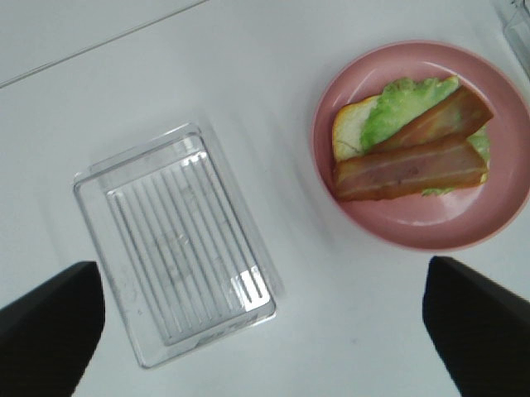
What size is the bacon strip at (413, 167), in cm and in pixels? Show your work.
True size ≈ 13.2 cm
Opposite edges: (335, 179), (481, 157)
Size in the image = sqrt((481 - 335)^2 + (179 - 157)^2) = 148 px
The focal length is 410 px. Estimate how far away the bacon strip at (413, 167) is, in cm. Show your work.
Distance from the camera = focal length * true size / size in the image = 410 * 13.2 / 148 = 36.6 cm
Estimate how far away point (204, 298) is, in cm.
41.0
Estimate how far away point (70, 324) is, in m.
0.10
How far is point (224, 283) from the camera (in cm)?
41.1
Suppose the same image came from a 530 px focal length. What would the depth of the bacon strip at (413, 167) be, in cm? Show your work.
Distance from the camera = focal length * true size / size in the image = 530 * 13.2 / 148 = 47.3 cm
